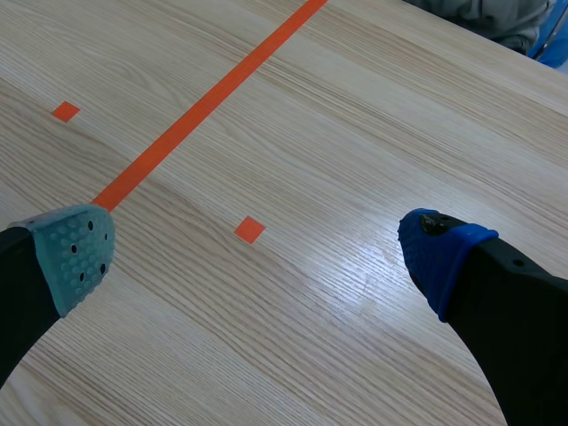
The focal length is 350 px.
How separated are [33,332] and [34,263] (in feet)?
0.06

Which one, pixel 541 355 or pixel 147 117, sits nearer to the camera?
pixel 541 355

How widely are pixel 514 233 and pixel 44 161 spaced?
43.5cm

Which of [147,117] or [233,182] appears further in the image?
[147,117]

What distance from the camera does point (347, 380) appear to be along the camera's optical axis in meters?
0.26

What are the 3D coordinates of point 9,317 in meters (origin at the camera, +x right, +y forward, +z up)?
(-0.060, 0.077, -0.023)

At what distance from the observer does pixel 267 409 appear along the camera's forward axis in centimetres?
24.4

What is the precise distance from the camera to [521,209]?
1.095 feet

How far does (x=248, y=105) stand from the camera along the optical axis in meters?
0.36

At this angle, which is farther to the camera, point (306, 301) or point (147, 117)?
point (147, 117)

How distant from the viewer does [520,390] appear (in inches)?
2.72

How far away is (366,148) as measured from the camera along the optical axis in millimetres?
350

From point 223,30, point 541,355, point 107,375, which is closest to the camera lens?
point 541,355

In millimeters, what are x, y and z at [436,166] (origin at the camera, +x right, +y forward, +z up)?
(153, 348, 47)

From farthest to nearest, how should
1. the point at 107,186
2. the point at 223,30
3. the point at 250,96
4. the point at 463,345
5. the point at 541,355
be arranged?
1. the point at 223,30
2. the point at 250,96
3. the point at 107,186
4. the point at 463,345
5. the point at 541,355

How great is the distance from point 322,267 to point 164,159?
17.4 centimetres

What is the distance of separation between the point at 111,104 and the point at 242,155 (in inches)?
5.63

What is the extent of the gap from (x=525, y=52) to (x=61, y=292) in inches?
23.17

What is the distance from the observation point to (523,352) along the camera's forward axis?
0.07m

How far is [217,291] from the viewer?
10.92 inches

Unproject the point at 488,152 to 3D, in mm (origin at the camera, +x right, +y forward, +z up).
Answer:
(214, 361, 63)

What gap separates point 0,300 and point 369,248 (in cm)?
26.6

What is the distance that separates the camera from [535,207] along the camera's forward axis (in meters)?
0.34
